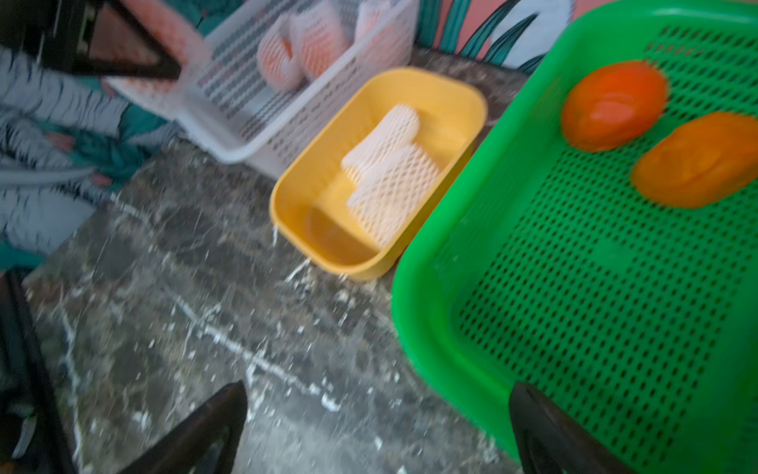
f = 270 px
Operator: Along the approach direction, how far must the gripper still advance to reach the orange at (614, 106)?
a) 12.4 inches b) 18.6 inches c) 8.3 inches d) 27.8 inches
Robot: c) 8.3 inches
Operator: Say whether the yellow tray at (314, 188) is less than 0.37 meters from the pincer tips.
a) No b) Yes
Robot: b) Yes
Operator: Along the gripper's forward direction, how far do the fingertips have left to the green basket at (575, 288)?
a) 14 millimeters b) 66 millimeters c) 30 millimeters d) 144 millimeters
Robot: d) 144 millimeters
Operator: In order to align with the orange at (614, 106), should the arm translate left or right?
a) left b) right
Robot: b) right
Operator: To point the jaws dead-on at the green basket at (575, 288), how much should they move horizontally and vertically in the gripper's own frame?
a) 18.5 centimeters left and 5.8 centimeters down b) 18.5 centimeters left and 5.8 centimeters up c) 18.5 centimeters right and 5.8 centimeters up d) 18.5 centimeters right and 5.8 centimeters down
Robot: d) 18.5 centimeters right and 5.8 centimeters down
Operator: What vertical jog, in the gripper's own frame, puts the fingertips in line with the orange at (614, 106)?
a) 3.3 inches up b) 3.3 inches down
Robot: a) 3.3 inches up
